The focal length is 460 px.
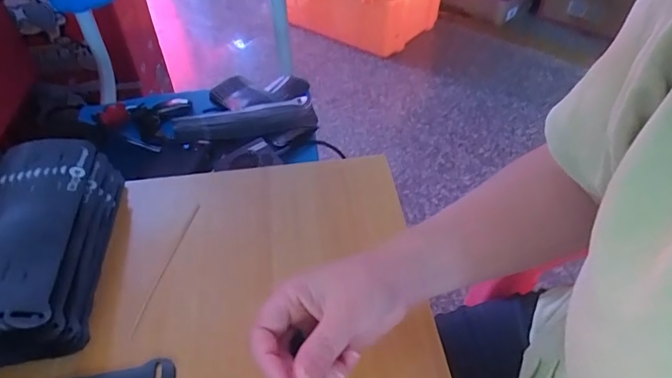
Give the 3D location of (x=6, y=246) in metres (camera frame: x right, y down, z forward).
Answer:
(-0.277, 0.048, 0.380)

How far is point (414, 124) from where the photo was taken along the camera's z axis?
1.50 meters

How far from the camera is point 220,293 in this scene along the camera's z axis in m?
0.43

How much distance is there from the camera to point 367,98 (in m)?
1.62

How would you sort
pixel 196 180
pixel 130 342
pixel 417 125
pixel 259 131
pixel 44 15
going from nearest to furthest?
pixel 130 342
pixel 196 180
pixel 259 131
pixel 44 15
pixel 417 125

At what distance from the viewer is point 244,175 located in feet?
1.68

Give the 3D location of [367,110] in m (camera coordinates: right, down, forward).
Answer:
(0.105, -0.262, 1.525)

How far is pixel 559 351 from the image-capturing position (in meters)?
0.34

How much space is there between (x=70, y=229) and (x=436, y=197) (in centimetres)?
93.8

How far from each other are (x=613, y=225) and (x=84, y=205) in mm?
423

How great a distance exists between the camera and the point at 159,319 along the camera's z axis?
38.9 cm

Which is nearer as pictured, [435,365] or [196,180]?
[435,365]

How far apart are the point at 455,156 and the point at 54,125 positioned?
116.7 cm

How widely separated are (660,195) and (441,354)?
0.662 feet

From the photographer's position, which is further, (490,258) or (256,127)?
(256,127)

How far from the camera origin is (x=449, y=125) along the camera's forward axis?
1.53 meters

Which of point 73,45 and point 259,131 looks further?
point 73,45

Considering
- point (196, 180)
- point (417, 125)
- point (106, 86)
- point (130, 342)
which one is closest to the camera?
point (130, 342)

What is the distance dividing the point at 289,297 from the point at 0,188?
12.84 inches

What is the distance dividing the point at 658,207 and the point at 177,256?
36.8cm

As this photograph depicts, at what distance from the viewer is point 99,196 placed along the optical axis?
0.46 m

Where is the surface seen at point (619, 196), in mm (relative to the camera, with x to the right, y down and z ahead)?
(130, 3, 216)

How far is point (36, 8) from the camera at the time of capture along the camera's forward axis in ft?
3.91
